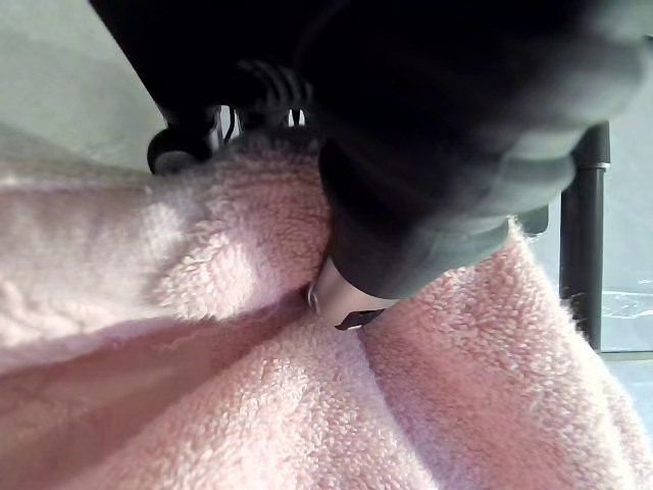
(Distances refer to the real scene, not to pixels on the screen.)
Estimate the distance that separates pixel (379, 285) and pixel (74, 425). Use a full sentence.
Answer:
In the real scene, pixel (379, 285) and pixel (74, 425) are separated by 115 millimeters, point to point.
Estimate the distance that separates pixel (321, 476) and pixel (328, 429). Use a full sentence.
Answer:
In the real scene, pixel (321, 476) and pixel (328, 429) are separated by 11 millimeters, point to point.
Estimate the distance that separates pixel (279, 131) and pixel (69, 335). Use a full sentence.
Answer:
In the real scene, pixel (279, 131) and pixel (69, 335) are separated by 102 millimeters, point to point.
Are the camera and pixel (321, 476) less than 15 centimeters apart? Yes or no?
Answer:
Yes
